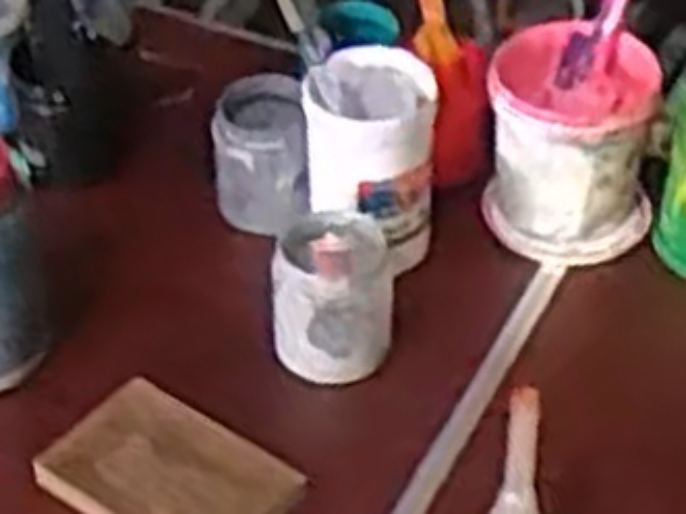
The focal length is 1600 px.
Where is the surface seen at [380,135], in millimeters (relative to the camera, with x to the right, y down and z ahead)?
(25, -83, 1099)

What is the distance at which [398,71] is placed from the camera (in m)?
1.165

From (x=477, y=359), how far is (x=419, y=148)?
0.155m

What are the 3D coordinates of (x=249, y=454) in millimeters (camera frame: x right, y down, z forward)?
(-62, 131, 1057)

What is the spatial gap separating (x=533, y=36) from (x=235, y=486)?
0.428 m

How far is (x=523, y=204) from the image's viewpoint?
1209mm

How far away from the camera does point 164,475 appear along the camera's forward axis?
1.056m

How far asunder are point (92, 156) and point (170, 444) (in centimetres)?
38.5

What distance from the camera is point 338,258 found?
107.0cm

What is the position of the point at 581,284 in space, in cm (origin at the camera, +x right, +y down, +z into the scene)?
(18.1, 2.1, 121.7)

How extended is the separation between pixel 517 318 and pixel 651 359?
111 millimetres

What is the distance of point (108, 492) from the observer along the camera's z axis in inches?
41.45

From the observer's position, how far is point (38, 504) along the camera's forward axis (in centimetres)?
104.5

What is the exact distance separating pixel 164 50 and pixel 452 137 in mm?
327

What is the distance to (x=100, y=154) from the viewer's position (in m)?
1.373

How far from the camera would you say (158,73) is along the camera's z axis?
1.427 meters

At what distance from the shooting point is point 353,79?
1.174 m
